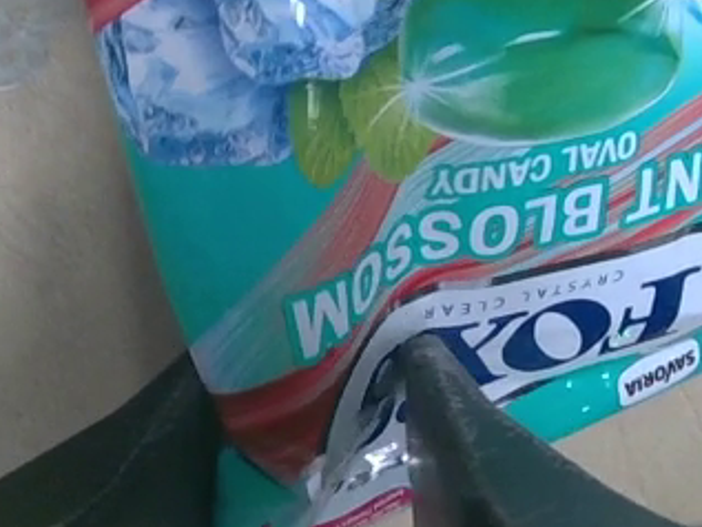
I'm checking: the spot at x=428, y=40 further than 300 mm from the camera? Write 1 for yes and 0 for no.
0
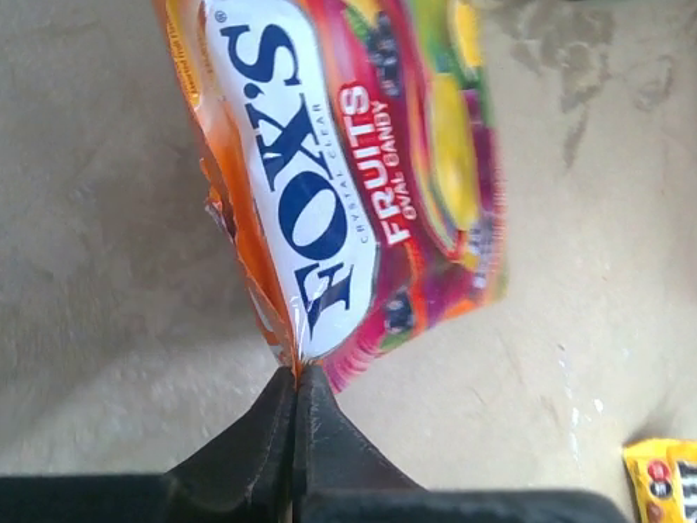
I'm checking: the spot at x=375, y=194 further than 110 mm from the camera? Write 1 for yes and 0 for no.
1
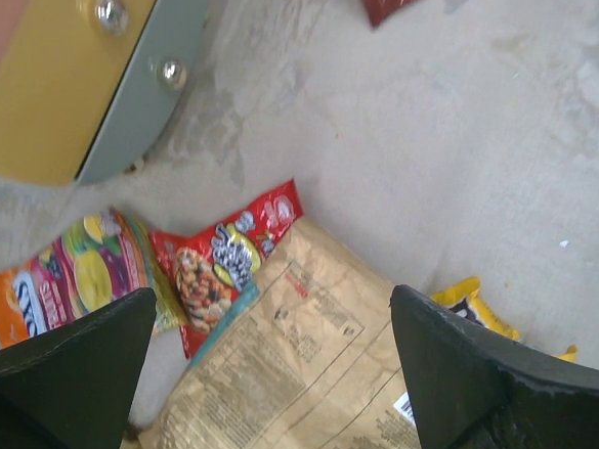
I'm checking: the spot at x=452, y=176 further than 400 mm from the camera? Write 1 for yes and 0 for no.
0
